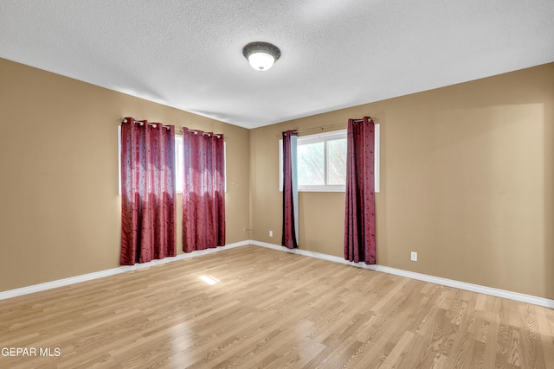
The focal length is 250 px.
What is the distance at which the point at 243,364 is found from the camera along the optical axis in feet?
5.65

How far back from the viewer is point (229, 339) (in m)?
2.00

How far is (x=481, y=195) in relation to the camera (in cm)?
296

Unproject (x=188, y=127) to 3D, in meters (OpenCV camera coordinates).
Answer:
(-1.56, -1.00, 4.40)

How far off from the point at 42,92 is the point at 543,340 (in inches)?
215

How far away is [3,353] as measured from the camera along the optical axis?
1822mm

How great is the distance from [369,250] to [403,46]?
266 cm

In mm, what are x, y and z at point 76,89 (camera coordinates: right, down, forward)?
(-2533, -1204, 3170)

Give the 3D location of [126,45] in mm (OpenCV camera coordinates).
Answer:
(-1415, -1313, 2363)

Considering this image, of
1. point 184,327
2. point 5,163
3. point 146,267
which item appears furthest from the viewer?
point 146,267

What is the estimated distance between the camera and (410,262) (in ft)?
11.4

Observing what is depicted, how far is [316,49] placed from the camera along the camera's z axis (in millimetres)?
2436

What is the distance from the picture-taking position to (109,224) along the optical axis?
11.3 ft

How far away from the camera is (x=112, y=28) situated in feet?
6.97

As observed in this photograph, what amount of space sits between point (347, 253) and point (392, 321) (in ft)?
5.44

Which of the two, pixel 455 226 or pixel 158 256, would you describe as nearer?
pixel 455 226

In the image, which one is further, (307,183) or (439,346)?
(307,183)

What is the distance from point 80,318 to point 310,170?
3.71 meters

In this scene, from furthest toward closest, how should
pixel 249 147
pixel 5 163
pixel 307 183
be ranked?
pixel 249 147 → pixel 307 183 → pixel 5 163

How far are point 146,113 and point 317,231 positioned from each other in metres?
3.38

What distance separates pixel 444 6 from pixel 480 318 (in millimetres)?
2700

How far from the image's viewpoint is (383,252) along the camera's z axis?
3703mm

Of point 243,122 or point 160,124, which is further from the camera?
point 243,122
